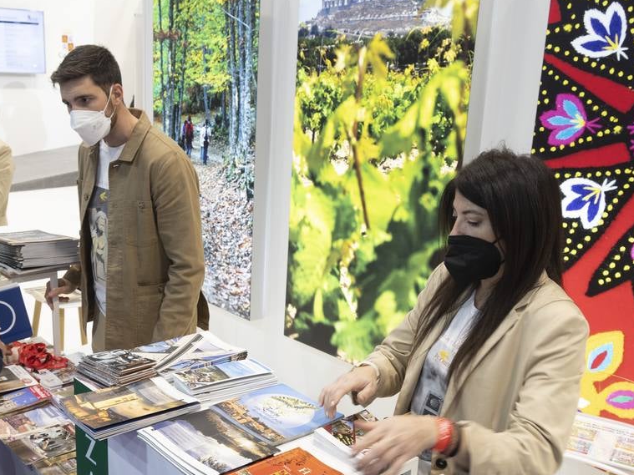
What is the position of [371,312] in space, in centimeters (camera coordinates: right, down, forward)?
(26, 37, 347)

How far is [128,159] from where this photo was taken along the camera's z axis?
236cm

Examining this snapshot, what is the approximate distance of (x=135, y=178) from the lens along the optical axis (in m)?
2.37

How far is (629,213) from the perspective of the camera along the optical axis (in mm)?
2685

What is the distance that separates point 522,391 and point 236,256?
296 cm

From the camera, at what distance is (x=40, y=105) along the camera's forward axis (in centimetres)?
914

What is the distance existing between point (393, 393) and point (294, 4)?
8.45 feet

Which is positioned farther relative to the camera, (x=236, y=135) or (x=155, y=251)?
(x=236, y=135)

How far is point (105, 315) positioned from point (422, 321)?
1.37 m

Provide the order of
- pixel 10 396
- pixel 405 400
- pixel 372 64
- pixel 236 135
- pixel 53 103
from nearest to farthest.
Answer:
pixel 405 400
pixel 10 396
pixel 372 64
pixel 236 135
pixel 53 103

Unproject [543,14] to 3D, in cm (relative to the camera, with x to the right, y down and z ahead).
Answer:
(85, -85, 286)

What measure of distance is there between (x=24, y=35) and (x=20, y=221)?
2584 millimetres

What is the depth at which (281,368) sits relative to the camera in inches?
162

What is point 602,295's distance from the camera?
110 inches

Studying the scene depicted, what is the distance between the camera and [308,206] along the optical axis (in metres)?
3.66

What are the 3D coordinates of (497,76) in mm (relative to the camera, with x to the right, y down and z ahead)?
(723, -652, 3006)

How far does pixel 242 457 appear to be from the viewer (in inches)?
50.6

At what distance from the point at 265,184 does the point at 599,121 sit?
1.79 meters

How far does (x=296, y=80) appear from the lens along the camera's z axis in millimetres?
3644

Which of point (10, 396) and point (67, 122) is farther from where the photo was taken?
point (67, 122)

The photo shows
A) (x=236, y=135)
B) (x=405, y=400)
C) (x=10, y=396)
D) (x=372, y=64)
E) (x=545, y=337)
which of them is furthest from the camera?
(x=236, y=135)

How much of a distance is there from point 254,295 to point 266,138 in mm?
910

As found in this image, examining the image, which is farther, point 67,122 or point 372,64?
point 67,122
